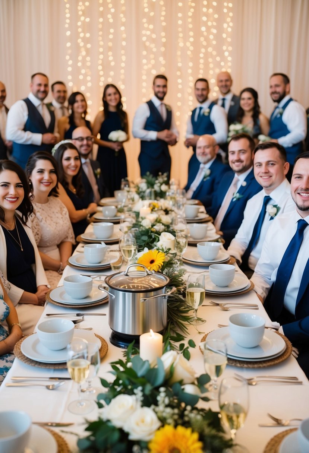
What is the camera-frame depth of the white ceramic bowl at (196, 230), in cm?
265.6
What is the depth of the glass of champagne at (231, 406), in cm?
88.9
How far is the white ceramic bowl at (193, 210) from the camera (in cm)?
339.1
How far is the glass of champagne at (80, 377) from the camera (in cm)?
104.2
